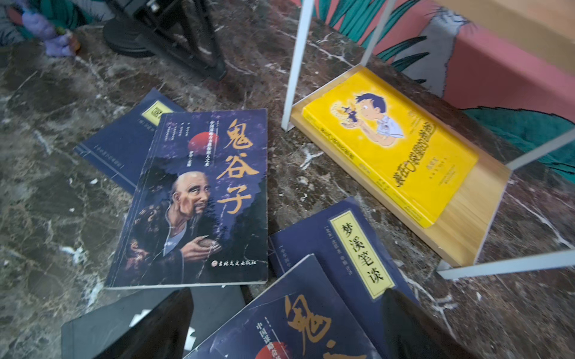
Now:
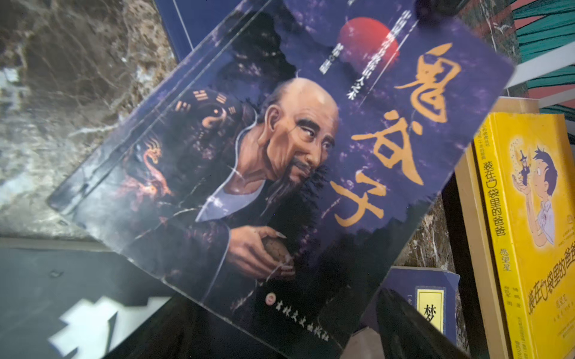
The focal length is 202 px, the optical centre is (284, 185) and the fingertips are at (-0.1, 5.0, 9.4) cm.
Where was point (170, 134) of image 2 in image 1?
[137, 233]
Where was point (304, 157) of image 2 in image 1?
[199, 201]
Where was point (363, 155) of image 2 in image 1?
[226, 181]
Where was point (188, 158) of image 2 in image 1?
[149, 236]
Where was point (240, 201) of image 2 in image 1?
[179, 236]
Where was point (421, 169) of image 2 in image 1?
[255, 167]
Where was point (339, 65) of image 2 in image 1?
[195, 158]
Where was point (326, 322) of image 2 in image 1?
[250, 256]
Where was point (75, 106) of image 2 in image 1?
[106, 246]
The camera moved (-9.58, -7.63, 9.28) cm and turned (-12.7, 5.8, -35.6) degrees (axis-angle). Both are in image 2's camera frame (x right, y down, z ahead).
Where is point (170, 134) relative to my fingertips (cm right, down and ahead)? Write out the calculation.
Match in image 1: (137, 233)
Lens distortion: small, but non-square pixels can throw off triangulation
Estimated depth ≈ 8.5 cm
Right of the camera = (x - centre x) · depth / focal length = (170 - 284) · 8.5 / 202 = -4.8 cm
Down from the camera = (y - centre y) · depth / focal length = (134 - 185) · 8.5 / 202 = -2.1 cm
Offset = (right, down, depth) - fingertips = (-4.8, -2.1, 8.5) - (-0.1, 5.0, 9.4) = (-4.7, -7.1, -0.9) cm
If I closed now, would that point be between the fingertips? no
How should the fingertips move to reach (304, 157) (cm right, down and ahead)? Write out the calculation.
Match in image 1: (199, 201)
Lens distortion: small
Corrected for the turn = (199, 201) rotated by (12.7, -5.8, 35.6) degrees = (193, 95)
Parallax in x = 193 - 304 = -111 px
Pixels from centre = 193 - 284 = -91 px
Depth = (focal length · move right - pixels from centre · move ahead) / parallax = (202 · (-9.58) - (-91) · 9.28) / (-111) = (-1935.16 - (-844.48)) / (-111) = -1090.68 / (-111) = 9.8 cm
Right of the camera = (x - centre x) · depth / focal length = (304 - 284) · 9.8 / 202 = 1.0 cm
Down from the camera = (y - centre y) · depth / focal length = (157 - 185) · 9.8 / 202 = -1.4 cm
Offset = (right, down, depth) - fingertips = (1.0, -1.4, 9.8) - (-0.1, 5.0, 9.4) = (1.1, -6.4, 0.4) cm
If I closed now, would that point be between the fingertips? no
